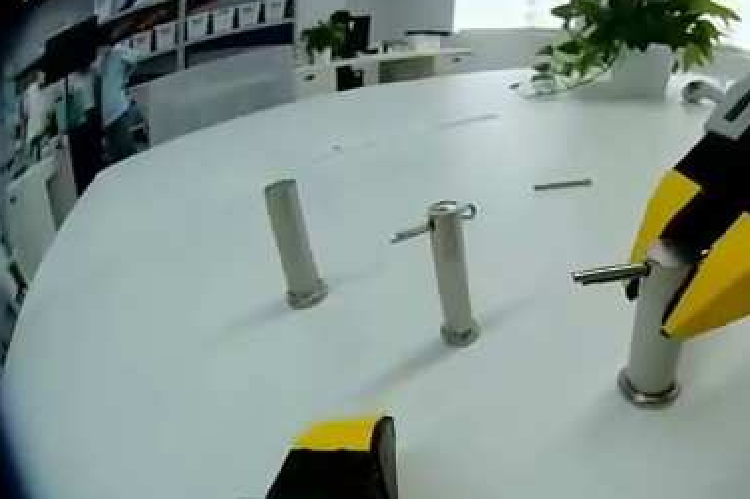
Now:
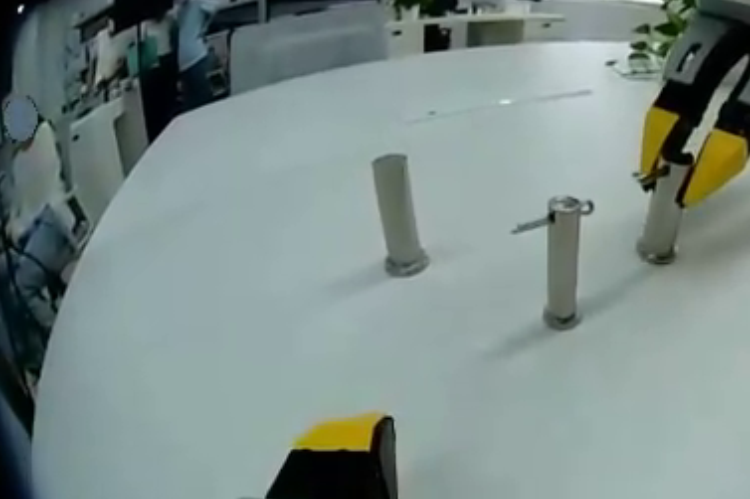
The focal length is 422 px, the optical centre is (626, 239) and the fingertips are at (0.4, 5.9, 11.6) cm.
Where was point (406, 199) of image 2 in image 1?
[298, 223]
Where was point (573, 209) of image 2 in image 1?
[451, 212]
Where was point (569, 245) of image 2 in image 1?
[452, 249]
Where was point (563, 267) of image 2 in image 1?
[452, 276]
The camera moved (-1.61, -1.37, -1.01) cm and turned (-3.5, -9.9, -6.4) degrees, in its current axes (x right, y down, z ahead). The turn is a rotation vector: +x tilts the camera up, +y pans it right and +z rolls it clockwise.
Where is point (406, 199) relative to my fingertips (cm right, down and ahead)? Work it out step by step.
Match in image 1: (298, 223)
Lens distortion: too large to triangulate
Estimated depth ≈ 19.9 cm
Right of the camera ≈ -11.5 cm
Down from the camera ≈ -2.1 cm
Offset = (right, down, depth) − fingertips = (-11.5, -2.1, 19.9) − (0.4, 5.9, 11.6) = (-11.9, -8.0, 8.3) cm
Between the fingers? no
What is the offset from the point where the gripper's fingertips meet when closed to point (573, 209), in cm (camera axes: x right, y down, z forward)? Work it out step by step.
Match in image 1: (451, 212)
Lens distortion: too large to triangulate
Estimated depth ≈ 16.9 cm
Right of the camera = (x − centre x) × depth ÷ focal length = (573 − 626) × 16.9 ÷ 422 = -2.1 cm
Down from the camera = (y − centre y) × depth ÷ focal length = (209 − 239) × 16.9 ÷ 422 = -1.2 cm
Offset = (right, down, depth) − fingertips = (-2.1, -1.2, 16.9) − (0.4, 5.9, 11.6) = (-2.5, -7.1, 5.3) cm
Between the fingers? no
